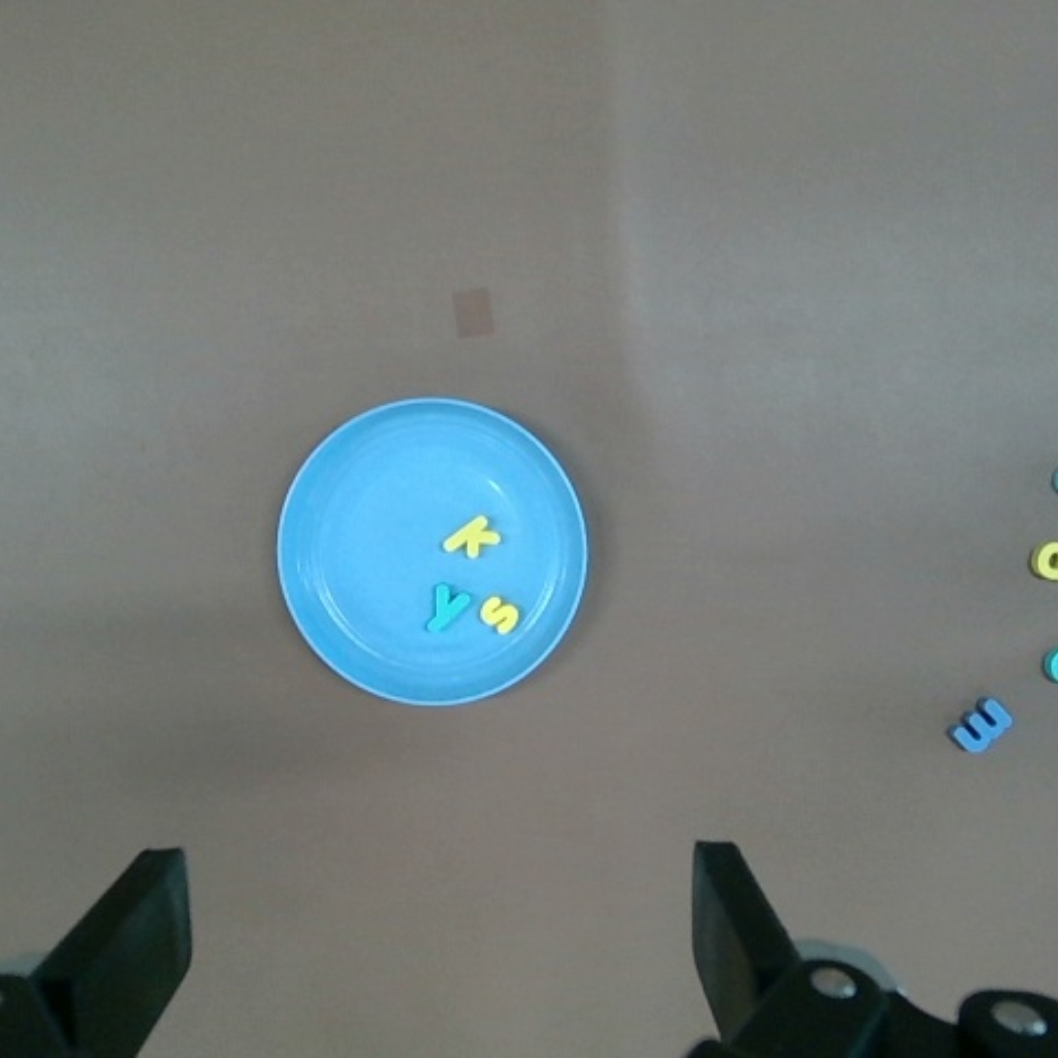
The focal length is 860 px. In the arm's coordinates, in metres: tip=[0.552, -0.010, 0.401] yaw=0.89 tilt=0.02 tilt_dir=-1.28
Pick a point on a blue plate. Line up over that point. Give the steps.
Blue plate: at (391, 486)
Going straight down, the gripper lands at: (492, 567)
Error right in the picture ≈ -0.065 m
Error up in the picture ≈ 0.054 m
Picture right, in the arm's axes = (cos(yaw), sin(yaw)) = (cos(0.89), sin(0.89)) = (0.629, 0.777)
Picture up, in the arm's axes = (-sin(yaw), cos(yaw)) = (-0.777, 0.629)
Move = error right × picture right + error up × picture up = -0.065 × (0.629, 0.777) + 0.054 × (-0.777, 0.629) = (-0.083, -0.017) m
New position = tip + move = (0.552, -0.010) + (-0.083, -0.017) = (0.469, -0.027) m
Distance to move = √((-0.083)² + (-0.017)²) = 0.085 m
Lined up to begin with (within 0.02 m)? 0.085 ≥ 0.02, so no
